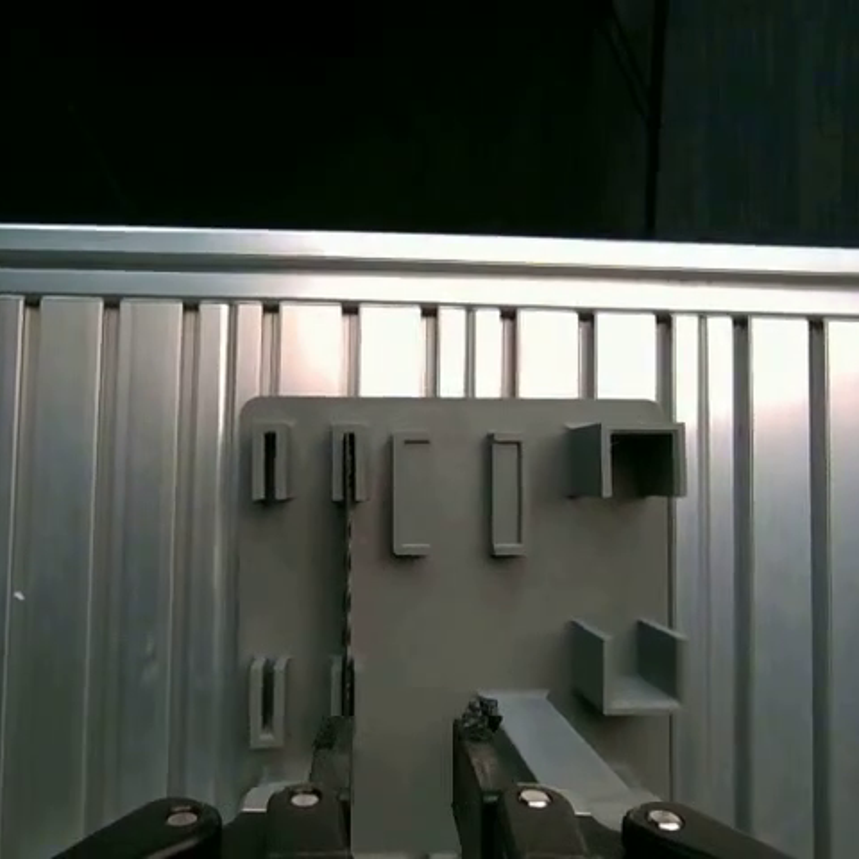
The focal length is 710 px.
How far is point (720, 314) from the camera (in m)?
0.361
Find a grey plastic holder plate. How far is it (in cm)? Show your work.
Location: (480, 546)
Edge pixels: (238, 624), (664, 624)
Size in pixels = 664 − 238 = 426 px
Actual size ≈ 20.7 cm
Distance = focal length × actual size ÷ size in pixels = 710 × 20.7 ÷ 426 = 34.5 cm
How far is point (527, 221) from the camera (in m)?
1.169
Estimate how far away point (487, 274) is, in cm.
35.9
